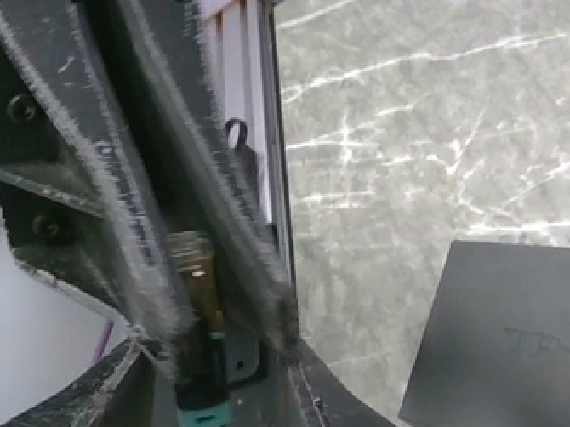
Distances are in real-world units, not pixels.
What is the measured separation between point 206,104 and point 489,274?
0.246 metres

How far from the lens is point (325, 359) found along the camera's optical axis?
40.5 centimetres

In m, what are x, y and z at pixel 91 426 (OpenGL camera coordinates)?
(-0.027, -0.029, -0.088)

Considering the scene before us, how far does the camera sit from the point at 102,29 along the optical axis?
0.140 metres

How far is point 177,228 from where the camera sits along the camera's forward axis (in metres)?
0.130

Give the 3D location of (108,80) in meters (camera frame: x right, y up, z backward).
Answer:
(-0.035, 0.026, -0.132)

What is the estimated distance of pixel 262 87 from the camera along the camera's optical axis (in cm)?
57.3

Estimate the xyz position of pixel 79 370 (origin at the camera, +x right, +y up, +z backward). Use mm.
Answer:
(-171, -129, -536)

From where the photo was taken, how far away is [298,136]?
1.704 feet

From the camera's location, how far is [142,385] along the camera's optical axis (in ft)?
0.410

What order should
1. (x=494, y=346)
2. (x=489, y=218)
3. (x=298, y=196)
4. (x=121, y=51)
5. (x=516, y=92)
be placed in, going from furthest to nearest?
(x=298, y=196), (x=516, y=92), (x=489, y=218), (x=494, y=346), (x=121, y=51)

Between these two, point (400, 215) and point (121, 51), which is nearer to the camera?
point (121, 51)

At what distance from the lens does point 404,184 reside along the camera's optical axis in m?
0.436

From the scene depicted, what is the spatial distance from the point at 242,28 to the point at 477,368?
0.421m

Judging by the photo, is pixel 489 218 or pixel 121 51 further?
pixel 489 218

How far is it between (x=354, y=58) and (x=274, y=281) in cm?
42.9

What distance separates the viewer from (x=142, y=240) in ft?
0.383

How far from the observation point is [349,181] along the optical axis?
46.6 centimetres

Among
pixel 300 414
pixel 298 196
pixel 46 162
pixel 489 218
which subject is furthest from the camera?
pixel 298 196

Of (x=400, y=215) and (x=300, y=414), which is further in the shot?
(x=400, y=215)

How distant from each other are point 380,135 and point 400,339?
15.2 cm

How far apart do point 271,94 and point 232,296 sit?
45.6 cm

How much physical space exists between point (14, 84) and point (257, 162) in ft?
1.224
